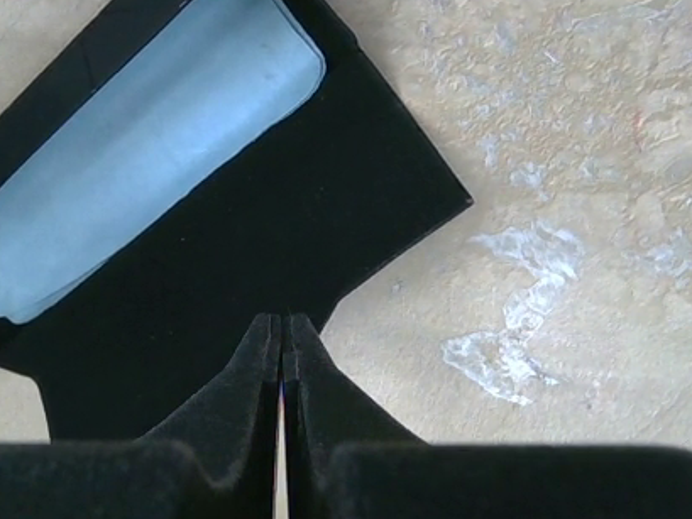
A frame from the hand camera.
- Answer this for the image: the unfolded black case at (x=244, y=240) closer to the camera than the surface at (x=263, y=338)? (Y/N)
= N.
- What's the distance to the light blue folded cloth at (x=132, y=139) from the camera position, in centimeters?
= 19.9
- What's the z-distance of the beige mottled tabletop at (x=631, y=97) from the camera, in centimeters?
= 19.5
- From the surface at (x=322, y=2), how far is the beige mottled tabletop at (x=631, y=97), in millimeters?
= 92
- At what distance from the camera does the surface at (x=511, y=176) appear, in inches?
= 8.0
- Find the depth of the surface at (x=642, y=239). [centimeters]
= 20.5
